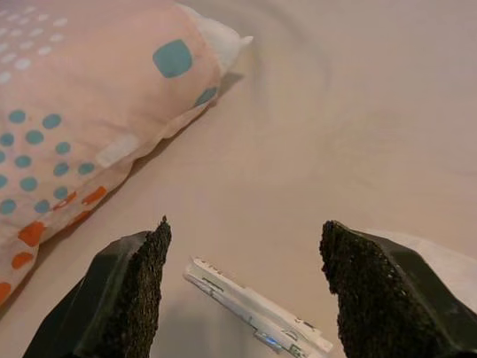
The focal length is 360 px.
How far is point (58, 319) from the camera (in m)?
0.07
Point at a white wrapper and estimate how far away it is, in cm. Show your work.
Location: (259, 315)
Endpoints: (184, 272), (327, 357)
Size in pixels = √((327 - 184)² + (357 - 272)²) = 166 px
Physical size ≈ 14.6 cm
Depth = focal length × physical size / size in pixels = 360 × 14.6 / 166 = 31.7 cm
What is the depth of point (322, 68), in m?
0.45
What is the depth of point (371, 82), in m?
0.42
